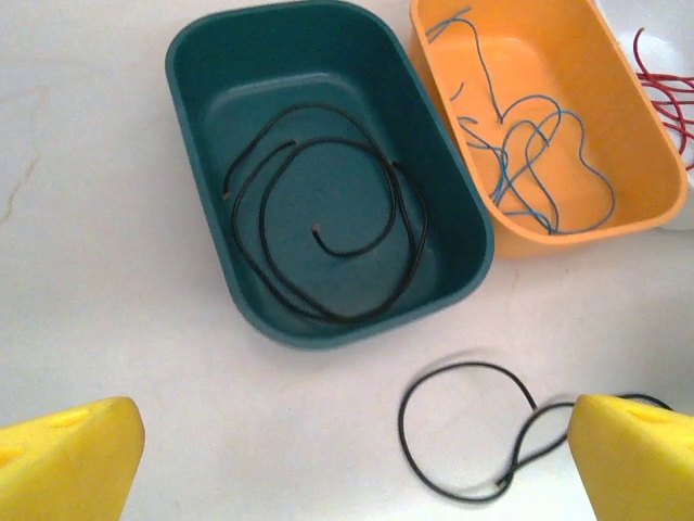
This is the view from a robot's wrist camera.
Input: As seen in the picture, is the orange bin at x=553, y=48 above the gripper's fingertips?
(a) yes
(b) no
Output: (a) yes
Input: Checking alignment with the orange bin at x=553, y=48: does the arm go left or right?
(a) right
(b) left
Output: (a) right
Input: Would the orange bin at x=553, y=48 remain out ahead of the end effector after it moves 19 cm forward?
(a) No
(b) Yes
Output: (b) Yes
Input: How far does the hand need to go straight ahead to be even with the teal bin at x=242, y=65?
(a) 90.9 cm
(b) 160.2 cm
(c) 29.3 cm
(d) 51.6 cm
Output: (c) 29.3 cm
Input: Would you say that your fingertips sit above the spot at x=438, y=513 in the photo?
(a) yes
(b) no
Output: (a) yes
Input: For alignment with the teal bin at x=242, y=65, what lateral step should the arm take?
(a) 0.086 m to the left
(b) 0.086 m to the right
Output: (a) 0.086 m to the left
